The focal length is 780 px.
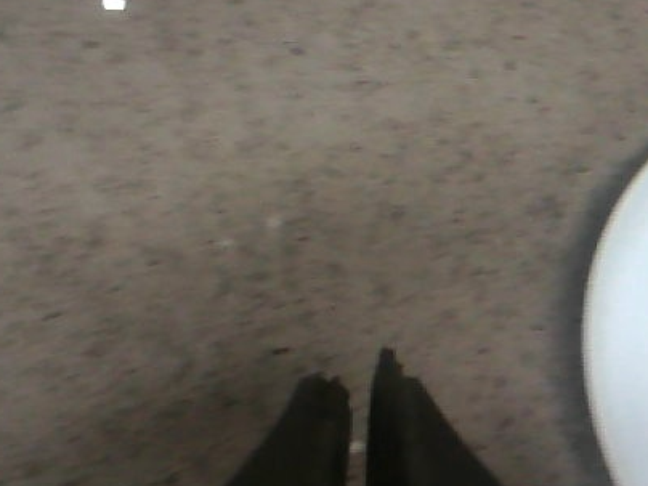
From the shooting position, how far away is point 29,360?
22.3 cm

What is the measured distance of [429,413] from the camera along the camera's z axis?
0.11 m

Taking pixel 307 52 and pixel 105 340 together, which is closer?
pixel 105 340

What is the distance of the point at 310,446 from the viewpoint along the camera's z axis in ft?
0.31

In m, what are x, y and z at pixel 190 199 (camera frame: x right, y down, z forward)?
(-0.040, -0.013, 0.240)

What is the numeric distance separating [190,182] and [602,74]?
140mm

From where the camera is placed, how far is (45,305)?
0.23 m

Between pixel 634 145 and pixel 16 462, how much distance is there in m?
0.21

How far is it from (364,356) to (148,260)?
0.07m

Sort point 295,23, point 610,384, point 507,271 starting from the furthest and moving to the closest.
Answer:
point 295,23 → point 507,271 → point 610,384

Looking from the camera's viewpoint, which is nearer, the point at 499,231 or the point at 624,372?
the point at 624,372

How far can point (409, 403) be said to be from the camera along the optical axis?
108 mm

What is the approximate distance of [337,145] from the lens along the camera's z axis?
9.78 inches

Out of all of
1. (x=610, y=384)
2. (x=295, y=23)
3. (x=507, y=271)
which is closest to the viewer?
(x=610, y=384)

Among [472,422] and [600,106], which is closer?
[472,422]

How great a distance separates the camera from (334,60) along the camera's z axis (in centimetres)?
25.8

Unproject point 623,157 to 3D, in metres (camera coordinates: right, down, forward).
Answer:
(0.097, -0.028, 0.251)

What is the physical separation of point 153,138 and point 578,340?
0.14 metres

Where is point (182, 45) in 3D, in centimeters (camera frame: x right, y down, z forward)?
(-4.5, -6.3, 25.6)

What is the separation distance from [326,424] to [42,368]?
0.471 ft

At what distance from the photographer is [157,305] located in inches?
9.03

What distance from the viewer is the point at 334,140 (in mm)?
249

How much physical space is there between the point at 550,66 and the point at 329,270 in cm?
10.3
